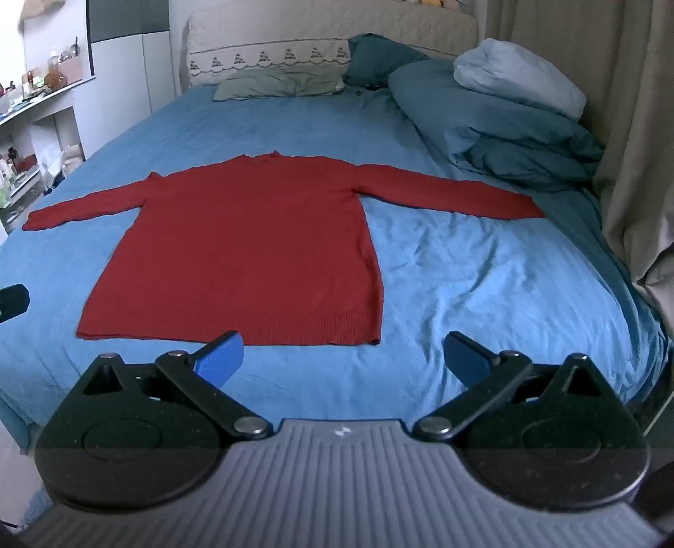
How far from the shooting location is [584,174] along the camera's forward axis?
0.600m

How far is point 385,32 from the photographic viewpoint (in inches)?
57.83

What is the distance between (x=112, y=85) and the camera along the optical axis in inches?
37.69

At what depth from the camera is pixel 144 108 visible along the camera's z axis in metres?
1.281
